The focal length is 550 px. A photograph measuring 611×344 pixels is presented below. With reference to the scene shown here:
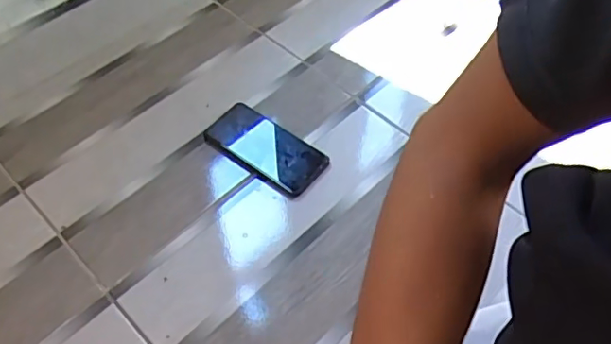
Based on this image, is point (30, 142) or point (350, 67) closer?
point (30, 142)

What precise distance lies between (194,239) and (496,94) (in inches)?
17.27

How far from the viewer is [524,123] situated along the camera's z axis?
0.281 metres

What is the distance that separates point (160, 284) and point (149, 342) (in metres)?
0.065

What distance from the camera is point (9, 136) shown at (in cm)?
74.2

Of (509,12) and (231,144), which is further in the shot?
(231,144)

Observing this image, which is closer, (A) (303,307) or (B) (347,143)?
(A) (303,307)

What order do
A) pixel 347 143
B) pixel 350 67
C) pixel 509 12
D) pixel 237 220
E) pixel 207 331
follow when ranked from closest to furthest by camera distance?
pixel 509 12 → pixel 207 331 → pixel 237 220 → pixel 347 143 → pixel 350 67

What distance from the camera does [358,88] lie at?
79.5 centimetres

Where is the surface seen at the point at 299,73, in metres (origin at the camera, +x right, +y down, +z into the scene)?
(-0.009, -0.147, 0.811)

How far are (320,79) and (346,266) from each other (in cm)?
30.4

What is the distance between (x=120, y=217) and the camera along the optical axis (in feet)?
2.192

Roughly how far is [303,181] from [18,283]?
34.5 cm

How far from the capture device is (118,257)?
0.632 metres

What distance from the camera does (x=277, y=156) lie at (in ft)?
2.286

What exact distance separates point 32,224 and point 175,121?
22.7 cm

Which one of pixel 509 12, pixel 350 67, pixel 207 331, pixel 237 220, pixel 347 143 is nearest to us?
pixel 509 12

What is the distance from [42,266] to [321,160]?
0.353m

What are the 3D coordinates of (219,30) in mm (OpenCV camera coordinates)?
(-137, -226, 876)

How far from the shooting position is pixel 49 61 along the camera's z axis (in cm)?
76.2

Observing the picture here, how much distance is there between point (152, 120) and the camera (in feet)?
2.519

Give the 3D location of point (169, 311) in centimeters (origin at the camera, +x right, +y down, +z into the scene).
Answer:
(-14.7, 15.1, 59.2)

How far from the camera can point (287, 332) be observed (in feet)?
1.898
